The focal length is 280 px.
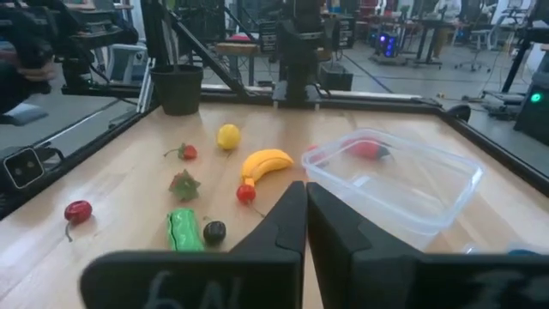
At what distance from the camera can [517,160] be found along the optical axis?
0.47 meters

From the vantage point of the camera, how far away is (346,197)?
11.91 inches

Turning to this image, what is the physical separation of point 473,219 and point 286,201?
0.38m

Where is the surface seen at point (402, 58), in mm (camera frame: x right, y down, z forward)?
(2406, -1748, 5138)

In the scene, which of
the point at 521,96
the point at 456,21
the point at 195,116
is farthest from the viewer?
the point at 456,21

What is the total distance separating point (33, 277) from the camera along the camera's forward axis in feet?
0.84

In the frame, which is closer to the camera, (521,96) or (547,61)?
(547,61)

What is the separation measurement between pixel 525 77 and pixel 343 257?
522.3 cm

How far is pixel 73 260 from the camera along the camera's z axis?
0.28 m

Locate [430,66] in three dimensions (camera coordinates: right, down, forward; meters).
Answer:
(2.944, -1.619, 5.178)

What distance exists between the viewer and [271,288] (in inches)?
1.40

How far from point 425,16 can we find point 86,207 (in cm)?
580.5

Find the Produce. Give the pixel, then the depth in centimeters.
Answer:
(267, 163), 42.0 centimeters

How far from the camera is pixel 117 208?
1.144 feet

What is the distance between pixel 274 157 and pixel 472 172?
26.2 cm

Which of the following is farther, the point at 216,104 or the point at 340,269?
the point at 216,104

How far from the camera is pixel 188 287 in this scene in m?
0.04

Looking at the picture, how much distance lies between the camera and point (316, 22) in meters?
0.54
